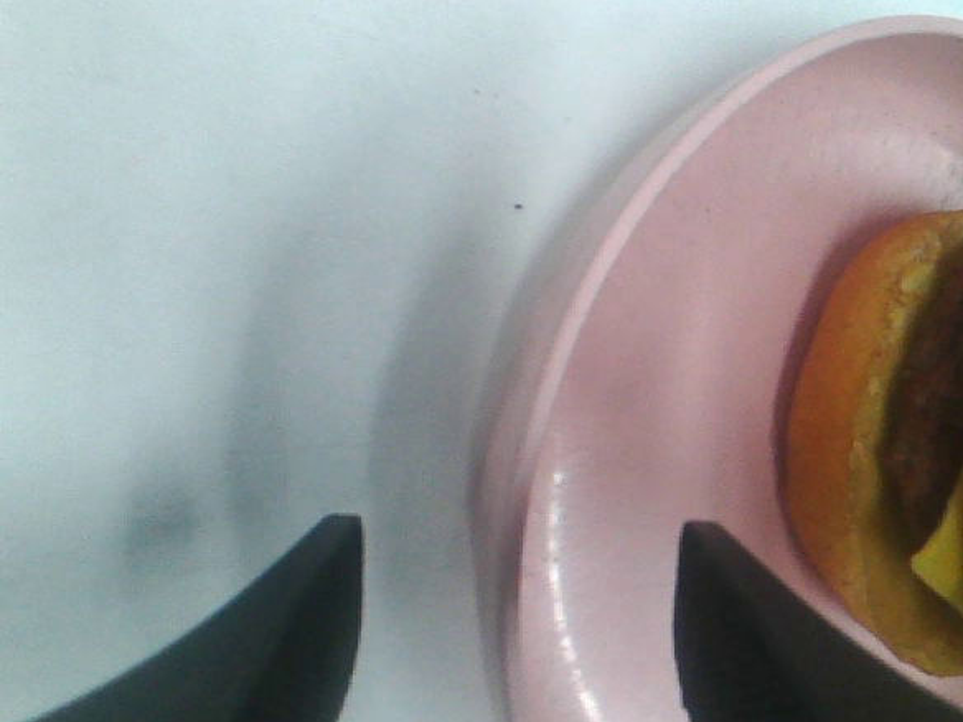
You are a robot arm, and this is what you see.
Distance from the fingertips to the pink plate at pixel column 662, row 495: 50 mm.
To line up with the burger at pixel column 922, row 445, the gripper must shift right.
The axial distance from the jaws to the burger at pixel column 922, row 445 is 42 mm.
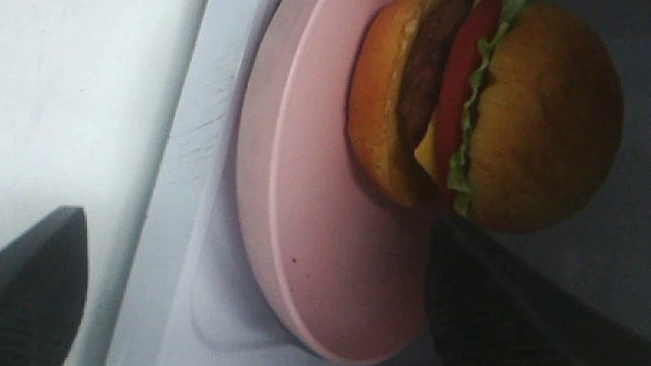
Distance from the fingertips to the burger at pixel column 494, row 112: 156 mm.
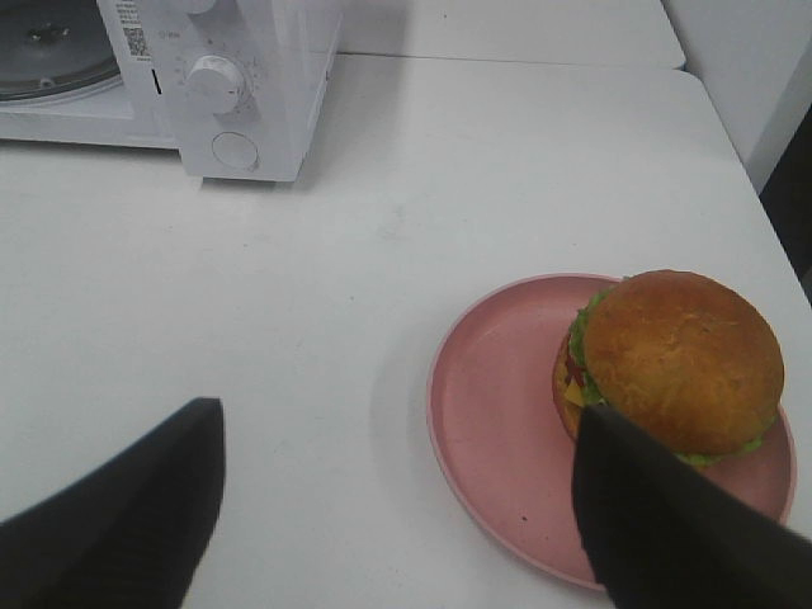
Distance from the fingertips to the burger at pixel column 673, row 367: 238 mm.
